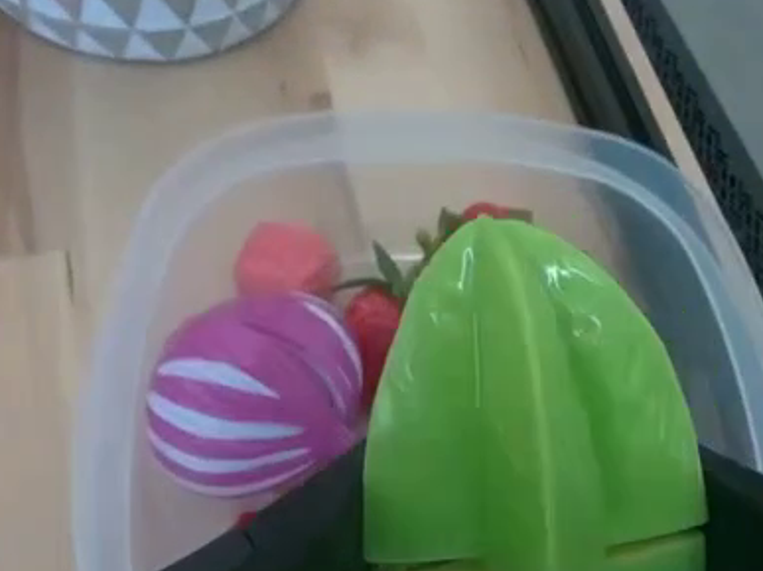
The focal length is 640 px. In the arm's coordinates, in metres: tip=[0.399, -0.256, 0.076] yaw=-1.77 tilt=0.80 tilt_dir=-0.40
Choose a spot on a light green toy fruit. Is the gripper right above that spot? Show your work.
Light green toy fruit: at (533, 471)
Spot straight below the gripper: (525, 466)
Offset right in the picture: about -0.007 m
Offset up in the picture: about -0.007 m
Picture right, in the arm's axes = (cos(yaw), sin(yaw)) = (cos(-1.77), sin(-1.77)) = (-0.198, -0.980)
Picture up, in the arm's axes = (-sin(yaw), cos(yaw)) = (0.980, -0.198)
Move = offset right * picture right + offset up * picture up = -0.007 * (-0.198, -0.980) + (-0.007) * (0.980, -0.198) = (-0.005, 0.008) m
Goal = tip + move = (0.399, -0.256) + (-0.005, 0.008) = (0.394, -0.248) m
Length of the move = sqrt((-0.005)^2 + 0.008^2) = 0.009 m
Lined up (within 0.02 m)? 0.009 < 0.02, so yes
